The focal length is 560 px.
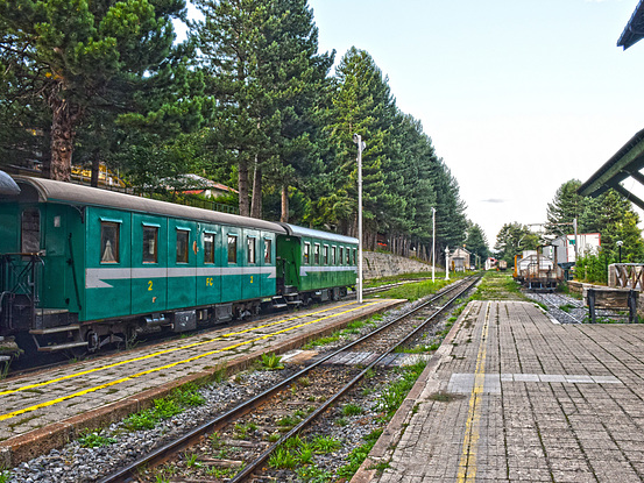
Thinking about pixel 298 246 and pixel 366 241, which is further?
pixel 366 241

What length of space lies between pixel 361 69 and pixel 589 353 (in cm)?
4203

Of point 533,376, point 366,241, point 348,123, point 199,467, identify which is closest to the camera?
point 199,467

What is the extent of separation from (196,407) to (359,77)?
44.8m

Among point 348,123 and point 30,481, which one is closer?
point 30,481

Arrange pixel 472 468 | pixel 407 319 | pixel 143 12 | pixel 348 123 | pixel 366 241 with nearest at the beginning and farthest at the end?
pixel 472 468 → pixel 143 12 → pixel 407 319 → pixel 348 123 → pixel 366 241

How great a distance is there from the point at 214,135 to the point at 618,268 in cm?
1729

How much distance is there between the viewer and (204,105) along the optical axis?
17.8 meters

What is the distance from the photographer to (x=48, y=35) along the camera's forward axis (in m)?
13.4

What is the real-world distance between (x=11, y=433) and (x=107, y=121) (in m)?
14.7

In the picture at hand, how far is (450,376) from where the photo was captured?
8.59 m

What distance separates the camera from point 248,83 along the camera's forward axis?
2673 centimetres

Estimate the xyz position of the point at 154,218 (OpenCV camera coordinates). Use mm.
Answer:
(-3478, -483, 11686)

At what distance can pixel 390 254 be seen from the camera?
200 ft

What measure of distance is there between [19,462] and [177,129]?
1267cm

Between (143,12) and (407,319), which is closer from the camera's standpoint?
(143,12)

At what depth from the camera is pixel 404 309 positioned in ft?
76.0

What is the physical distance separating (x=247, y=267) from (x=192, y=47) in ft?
24.6

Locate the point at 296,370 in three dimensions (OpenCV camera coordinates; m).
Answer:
(-0.47, 2.37, 10.36)

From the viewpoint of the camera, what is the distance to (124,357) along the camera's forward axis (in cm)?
1007

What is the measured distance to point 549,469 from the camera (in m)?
4.64

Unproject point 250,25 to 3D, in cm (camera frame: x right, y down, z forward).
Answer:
(-343, -1045, 2723)

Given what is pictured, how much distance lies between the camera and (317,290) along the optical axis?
2306 cm
